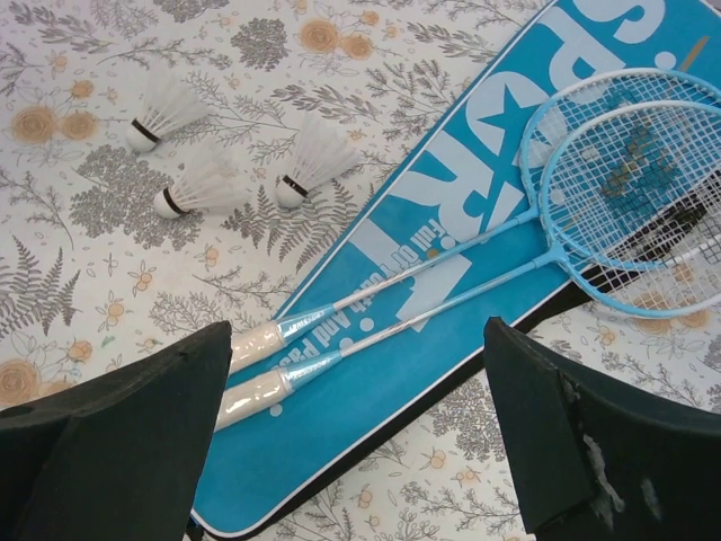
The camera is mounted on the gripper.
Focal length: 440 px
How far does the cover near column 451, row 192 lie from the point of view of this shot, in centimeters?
approximately 41.4 cm
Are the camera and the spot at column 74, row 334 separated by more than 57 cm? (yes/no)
no
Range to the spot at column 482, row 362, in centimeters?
approximately 37.5 cm
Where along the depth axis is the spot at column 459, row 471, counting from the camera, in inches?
approximately 14.7 in
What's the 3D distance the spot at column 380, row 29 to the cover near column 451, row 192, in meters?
approximately 0.196 m
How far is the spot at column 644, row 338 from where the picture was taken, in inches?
approximately 16.1 in
